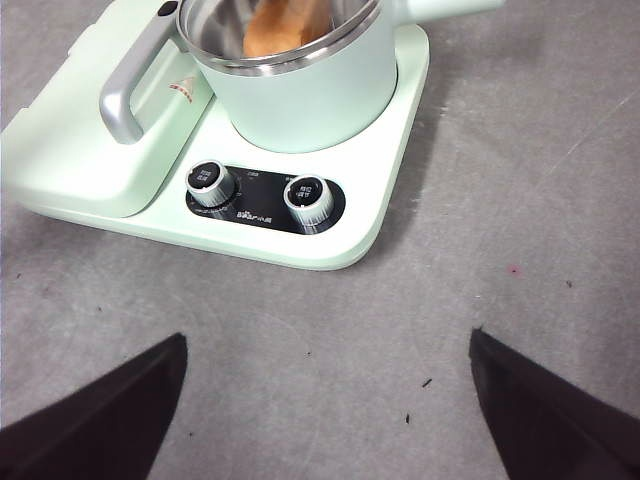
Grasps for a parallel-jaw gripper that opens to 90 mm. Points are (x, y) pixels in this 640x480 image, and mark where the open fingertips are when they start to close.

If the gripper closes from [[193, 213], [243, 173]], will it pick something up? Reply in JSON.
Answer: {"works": true}

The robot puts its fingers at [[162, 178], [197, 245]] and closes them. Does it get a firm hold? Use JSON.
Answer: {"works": false, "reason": "misses"}

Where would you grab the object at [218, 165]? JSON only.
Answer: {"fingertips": [[190, 161], [232, 222]]}

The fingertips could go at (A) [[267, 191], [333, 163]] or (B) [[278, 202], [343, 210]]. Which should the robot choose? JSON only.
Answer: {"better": "B", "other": "slips"}

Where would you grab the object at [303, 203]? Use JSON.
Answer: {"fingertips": [[277, 218], [345, 188]]}

